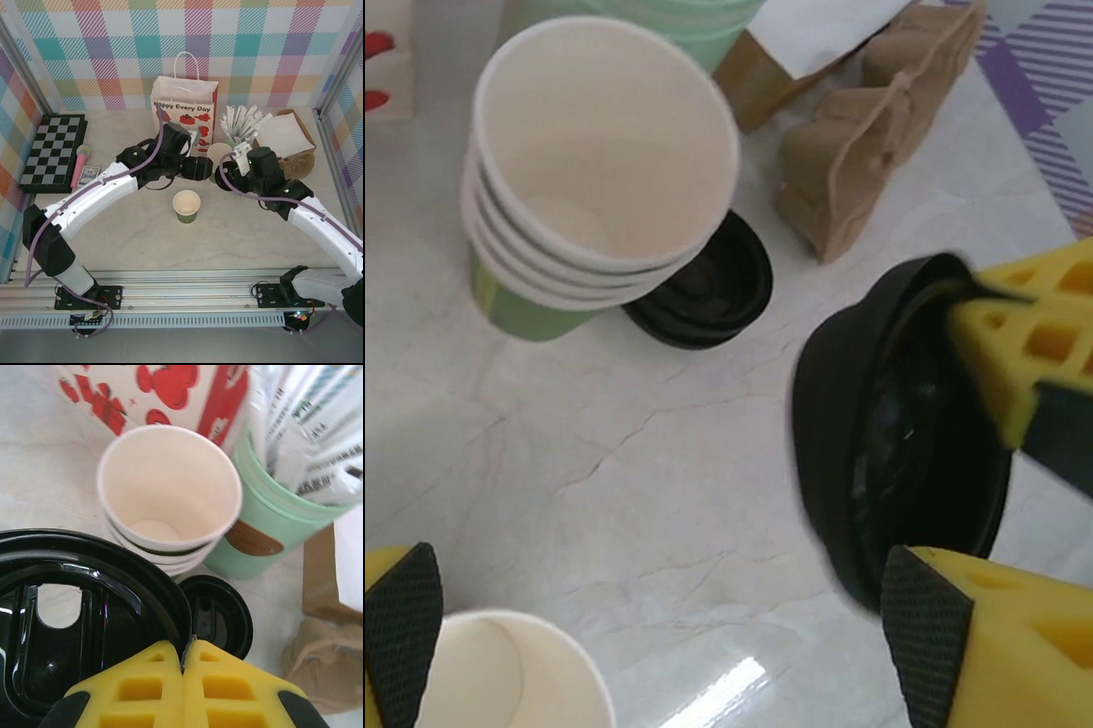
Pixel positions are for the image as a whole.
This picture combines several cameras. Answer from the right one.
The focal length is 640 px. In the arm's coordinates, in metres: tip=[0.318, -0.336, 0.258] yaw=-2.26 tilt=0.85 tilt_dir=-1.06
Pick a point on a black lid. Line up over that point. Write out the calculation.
Black lid: pixel (888, 435)
Going straight down, the gripper lands at: (474, 561)
Error right in the image ≈ 0.089 m
Error up in the image ≈ 0.034 m
Image right, in the arm's axes = (cos(yaw), sin(yaw)) = (cos(-2.26), sin(-2.26)) = (-0.636, -0.772)
Image up, in the arm's axes = (-sin(yaw), cos(yaw)) = (0.772, -0.636)
Move = error right × image right + error up × image up = 0.089 × (-0.636, -0.772) + 0.034 × (0.772, -0.636) = (-0.030, -0.090) m
Goal = tip + move = (0.318, -0.336) + (-0.030, -0.090) = (0.288, -0.426) m
Length of the move = √((-0.030)² + (-0.090)²) = 0.095 m
Lined up before moving (within 0.02 m)? 0.095 ≥ 0.02, so no
